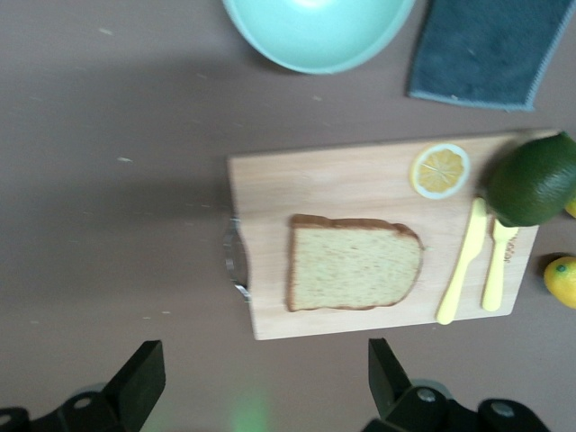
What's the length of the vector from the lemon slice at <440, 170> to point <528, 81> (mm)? 110
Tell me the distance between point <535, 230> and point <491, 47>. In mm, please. 211
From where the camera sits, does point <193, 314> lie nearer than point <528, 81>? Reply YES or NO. NO
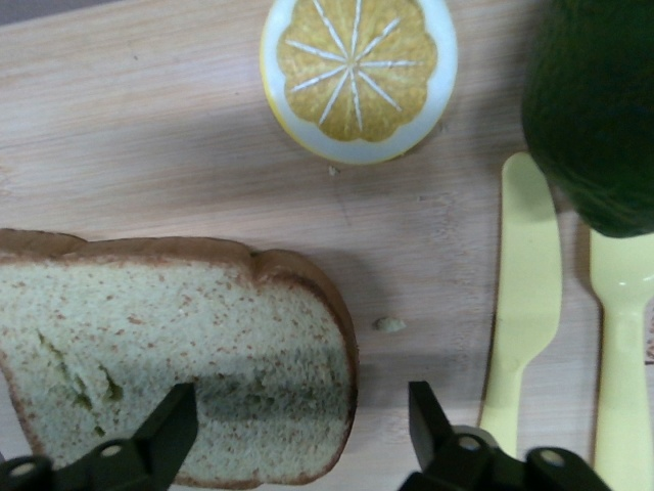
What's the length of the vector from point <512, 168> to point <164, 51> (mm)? 117
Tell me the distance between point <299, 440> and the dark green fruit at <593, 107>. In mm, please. 145
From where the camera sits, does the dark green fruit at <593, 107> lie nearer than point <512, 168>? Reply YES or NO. YES
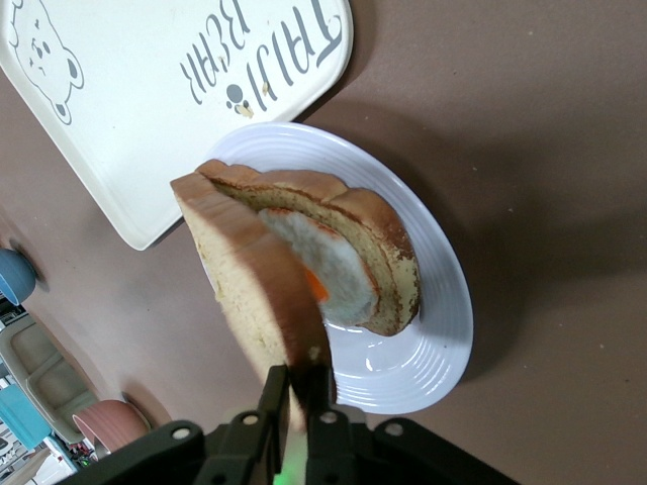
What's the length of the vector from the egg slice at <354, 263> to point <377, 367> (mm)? 106
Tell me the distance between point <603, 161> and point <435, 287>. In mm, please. 93
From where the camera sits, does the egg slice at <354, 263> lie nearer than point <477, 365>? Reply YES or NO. YES
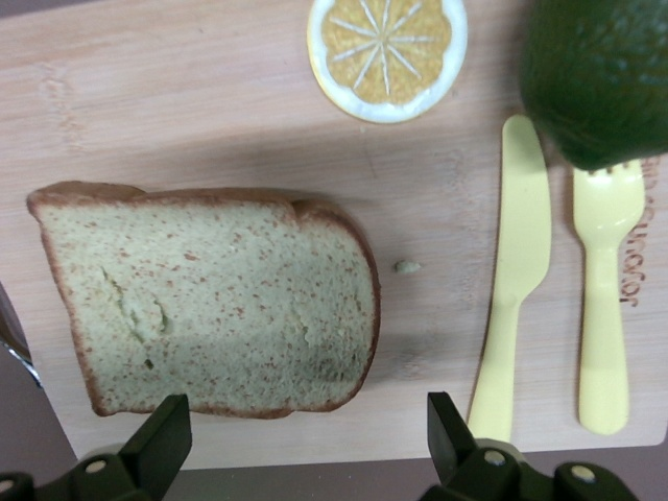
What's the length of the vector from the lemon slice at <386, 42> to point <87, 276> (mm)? 157
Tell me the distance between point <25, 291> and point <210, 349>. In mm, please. 103
